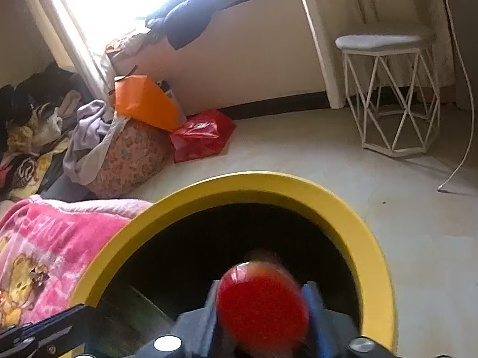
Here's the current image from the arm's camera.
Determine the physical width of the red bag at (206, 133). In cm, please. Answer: Maybe 36.6 cm.
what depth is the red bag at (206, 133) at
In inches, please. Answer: It's about 55.5 in away.
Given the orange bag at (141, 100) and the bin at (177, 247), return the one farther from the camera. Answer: That's the orange bag.
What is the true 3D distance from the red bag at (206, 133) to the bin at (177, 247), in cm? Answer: Approximately 124.0 cm.
